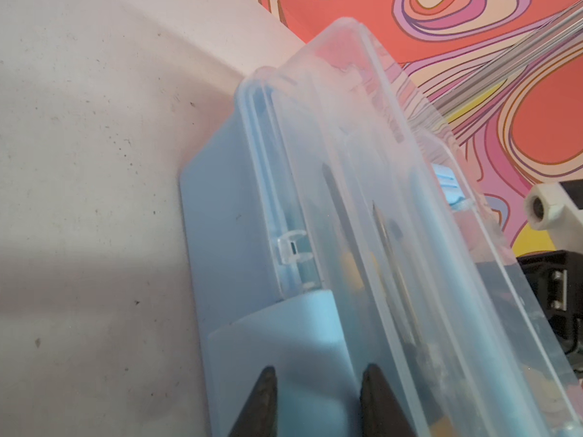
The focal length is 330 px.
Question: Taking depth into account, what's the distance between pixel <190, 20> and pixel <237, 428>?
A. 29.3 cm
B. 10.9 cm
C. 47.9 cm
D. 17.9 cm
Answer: A. 29.3 cm

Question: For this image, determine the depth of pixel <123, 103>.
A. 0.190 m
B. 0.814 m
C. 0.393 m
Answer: A. 0.190 m

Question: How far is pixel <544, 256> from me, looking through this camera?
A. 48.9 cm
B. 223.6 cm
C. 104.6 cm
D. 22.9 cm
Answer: D. 22.9 cm

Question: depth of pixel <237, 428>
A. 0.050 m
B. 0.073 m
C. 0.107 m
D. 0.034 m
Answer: B. 0.073 m

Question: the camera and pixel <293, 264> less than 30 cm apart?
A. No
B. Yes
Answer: B. Yes

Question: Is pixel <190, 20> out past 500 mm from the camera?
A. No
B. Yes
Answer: A. No

